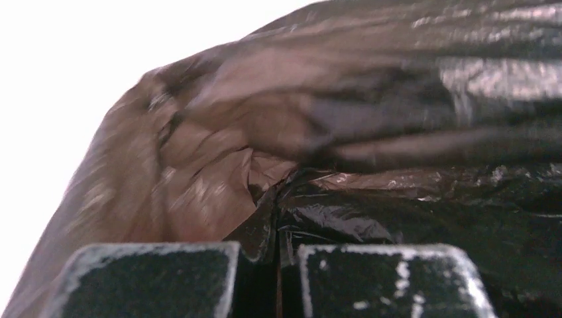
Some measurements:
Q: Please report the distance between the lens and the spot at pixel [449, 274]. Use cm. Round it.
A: 3 cm.
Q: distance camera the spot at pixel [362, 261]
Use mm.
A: 33 mm.
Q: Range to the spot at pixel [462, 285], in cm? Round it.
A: 3 cm.
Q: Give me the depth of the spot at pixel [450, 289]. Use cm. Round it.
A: 3 cm.
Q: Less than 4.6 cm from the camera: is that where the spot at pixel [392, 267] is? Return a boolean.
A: True
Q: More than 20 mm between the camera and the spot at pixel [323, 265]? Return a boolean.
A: True
